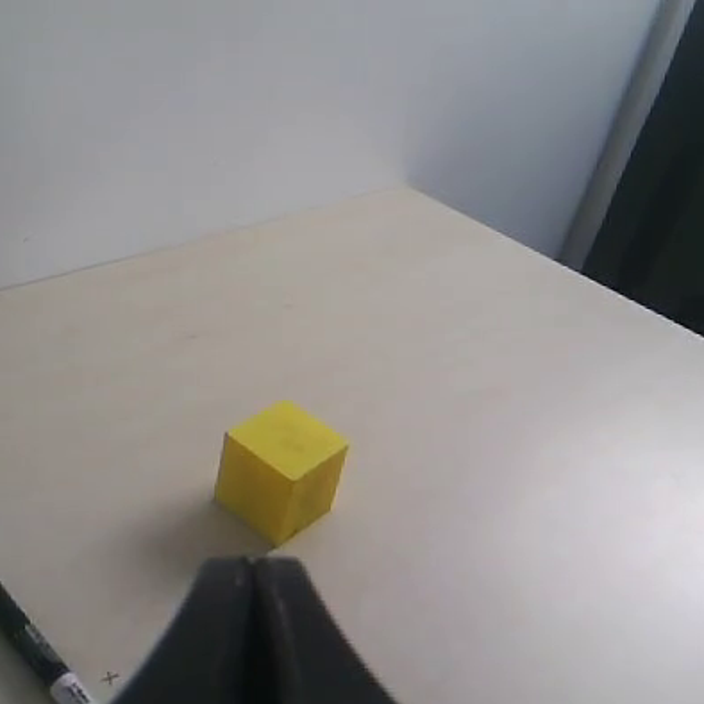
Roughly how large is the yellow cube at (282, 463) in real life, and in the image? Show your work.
Physical span ~ 8.0 cm
Edge pixels: (242, 518), (316, 420)
Apparent span = sqrt((316 - 242)**2 + (518 - 420)**2) = 123 px
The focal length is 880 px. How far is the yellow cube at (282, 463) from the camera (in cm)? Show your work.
Depth = focal length * physical span / apparent span = 880 * 8.0 / 123 = 57.2 cm
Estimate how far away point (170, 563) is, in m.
0.53
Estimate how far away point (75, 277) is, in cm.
79.2
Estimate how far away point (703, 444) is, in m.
0.70
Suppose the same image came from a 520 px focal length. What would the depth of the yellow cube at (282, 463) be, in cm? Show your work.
Depth = focal length * physical span / apparent span = 520 * 8.0 / 123 = 33.8 cm
